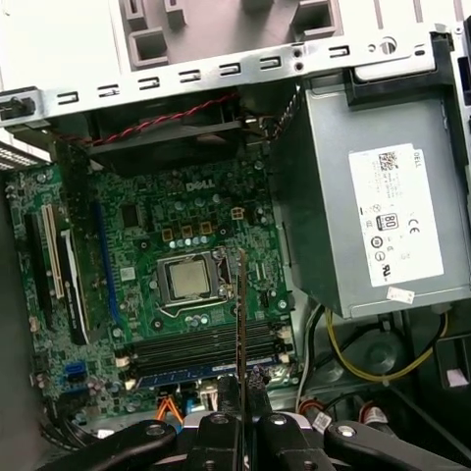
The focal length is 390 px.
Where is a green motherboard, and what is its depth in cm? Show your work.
Position in the image: (130, 259)
Edges: (25, 288), (280, 252)
Span in the image = sqrt((280 - 25)**2 + (288 - 252)**2) = 258 px
Physical span ~ 24.1 cm
Depth = focal length * physical span / span in the image = 390 * 24.1 / 258 = 36.4 cm
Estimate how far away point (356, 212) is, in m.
0.222
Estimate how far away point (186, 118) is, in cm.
21.8
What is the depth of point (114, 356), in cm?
34.3
